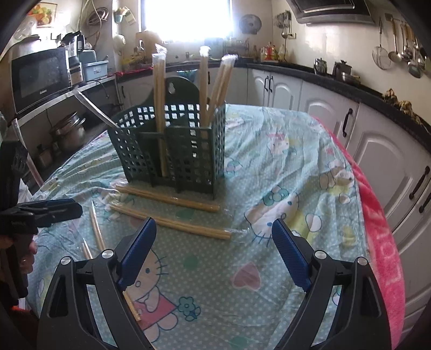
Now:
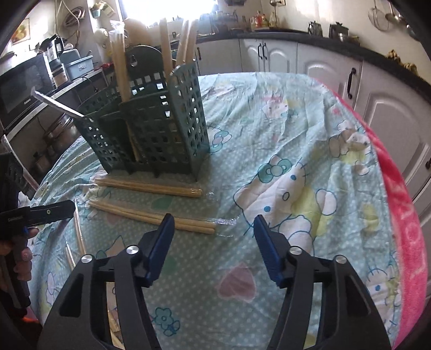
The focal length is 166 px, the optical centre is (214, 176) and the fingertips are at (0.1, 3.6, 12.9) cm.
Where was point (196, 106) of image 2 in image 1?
[221, 140]
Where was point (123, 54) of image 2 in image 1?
[163, 80]
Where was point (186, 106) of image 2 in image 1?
[217, 140]
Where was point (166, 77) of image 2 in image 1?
[199, 110]
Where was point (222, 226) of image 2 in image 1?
[236, 234]
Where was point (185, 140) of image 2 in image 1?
[213, 168]
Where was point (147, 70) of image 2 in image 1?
[183, 100]
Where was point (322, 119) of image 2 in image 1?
[316, 158]
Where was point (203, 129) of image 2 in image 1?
[222, 158]
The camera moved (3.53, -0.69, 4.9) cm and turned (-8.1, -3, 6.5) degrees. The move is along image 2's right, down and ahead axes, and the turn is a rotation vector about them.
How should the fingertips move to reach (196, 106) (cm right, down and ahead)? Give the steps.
Match in image 1: (221, 140)
Lens distortion: small
Without the rotation = (221, 140) rotated by (8.1, 3, -6.5) degrees = (225, 113)
Disparity in x = 225 - 196 = 29 px
Pixels from centre = 225 - 214 = 11 px
Depth = (focal length * move right - pixels from centre * move ahead) / disparity = (166 * 3.53 - 11 * 4.9) / 29 = (585.98 - 53.9) / 29 = 532.08 / 29 = 18.3 cm
Right of the camera ~ -2.1 cm
Down from the camera ~ -8.4 cm
Offset = (right, down, depth) - fingertips = (-2.1, -8.4, 18.3) - (0.1, 3.6, 12.9) = (-2.2, -12.0, 5.4) cm
Between the fingers? no
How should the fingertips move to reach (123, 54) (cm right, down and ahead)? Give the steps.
Match in image 1: (163, 80)
Lens distortion: too large to triangulate
Depth by eye ~ 14.8 cm
Right of the camera ~ -12.0 cm
Down from the camera ~ -16.2 cm
Offset = (right, down, depth) - fingertips = (-12.0, -16.2, 14.8) - (0.1, 3.6, 12.9) = (-12.1, -19.8, 1.9) cm
Between the fingers? no
